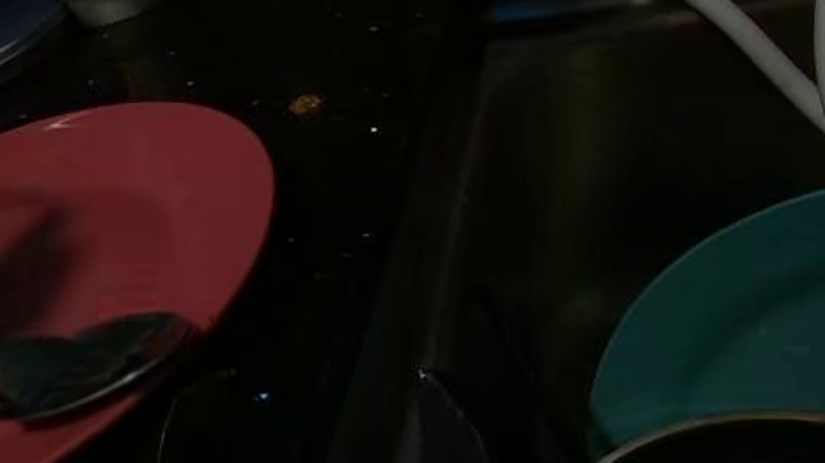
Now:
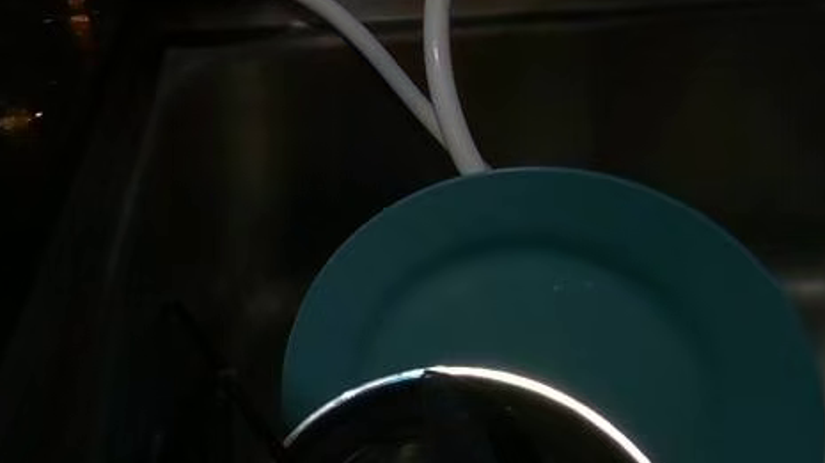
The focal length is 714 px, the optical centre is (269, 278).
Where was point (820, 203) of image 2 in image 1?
out of view
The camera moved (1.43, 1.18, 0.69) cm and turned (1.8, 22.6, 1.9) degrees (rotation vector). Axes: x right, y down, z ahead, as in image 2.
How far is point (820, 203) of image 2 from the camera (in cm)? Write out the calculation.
In image 1: out of view, so can't triangulate
Depth by eye ~ 42.0 cm
